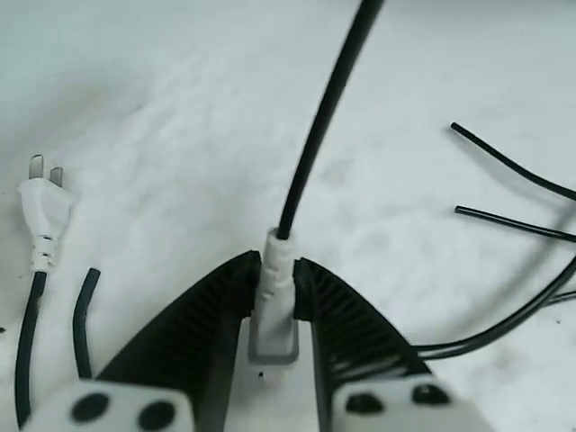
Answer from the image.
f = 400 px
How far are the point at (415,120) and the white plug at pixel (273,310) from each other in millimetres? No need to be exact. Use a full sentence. The point at (415,120) and the white plug at pixel (273,310) sit about 151 mm from each other.
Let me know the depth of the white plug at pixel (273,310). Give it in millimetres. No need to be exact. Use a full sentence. In this image, the depth of the white plug at pixel (273,310) is roughly 123 mm.
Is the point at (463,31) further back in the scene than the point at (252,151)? Yes
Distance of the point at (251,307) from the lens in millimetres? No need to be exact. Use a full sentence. The range from the camera to the point at (251,307) is 127 mm.
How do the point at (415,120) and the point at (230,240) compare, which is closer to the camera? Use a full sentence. Of the point at (415,120) and the point at (230,240), nearest the camera position is the point at (230,240).
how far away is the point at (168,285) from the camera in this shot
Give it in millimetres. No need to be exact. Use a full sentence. The camera sees the point at (168,285) at a depth of 170 mm.
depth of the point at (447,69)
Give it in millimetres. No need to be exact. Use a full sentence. Along the camera's viewing axis, the point at (447,69) is 252 mm out.
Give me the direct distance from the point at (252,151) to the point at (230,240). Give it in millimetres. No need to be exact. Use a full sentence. The distance separating the point at (252,151) and the point at (230,240) is roughly 55 mm.
